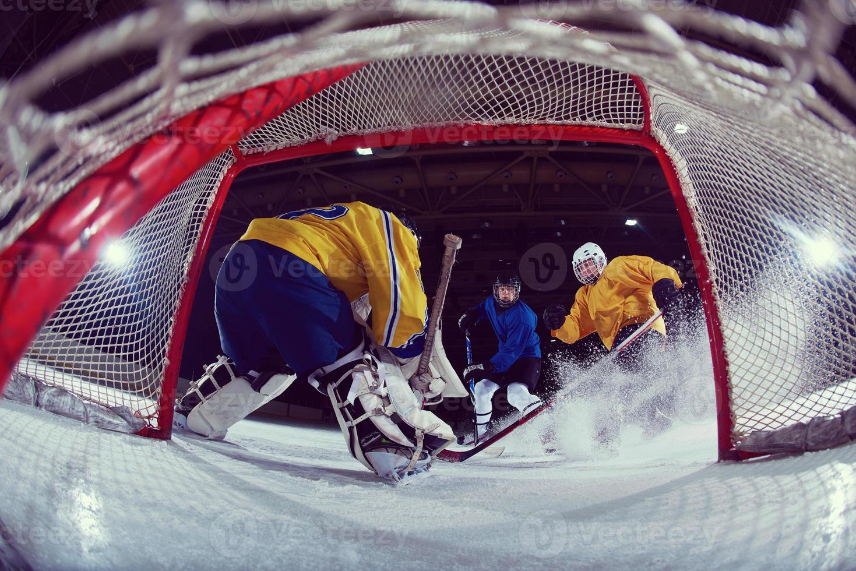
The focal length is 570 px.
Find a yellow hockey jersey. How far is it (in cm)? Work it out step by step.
Location: (360, 264)
Endpoints: (295, 211), (427, 320)
Size in the image = sqrt((427 - 295)^2 + (320 - 211)^2) = 171 px
Physical size ≈ 69.3 cm
Distance from the camera = focal length * physical size / size in the image = 570 * 69.3 / 171 = 231.0 cm
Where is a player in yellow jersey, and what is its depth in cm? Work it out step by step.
Location: (325, 333)
Endpoints: (259, 220), (412, 472)
Size in the image = sqrt((412 - 259)^2 + (472 - 220)^2) = 295 px
Physical size ≈ 117.6 cm
Distance from the camera = focal length * physical size / size in the image = 570 * 117.6 / 295 = 227.2 cm
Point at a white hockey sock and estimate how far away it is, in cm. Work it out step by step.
Location: (483, 403)
Endpoints: (481, 436), (486, 379)
Size in the image = sqrt((486 - 481)^2 + (436 - 379)^2) = 57 px
Physical size ≈ 48.3 cm
Distance from the camera = focal length * physical size / size in the image = 570 * 48.3 / 57 = 483.0 cm
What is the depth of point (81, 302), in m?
2.647
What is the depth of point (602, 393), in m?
4.609
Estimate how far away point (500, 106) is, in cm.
276.4
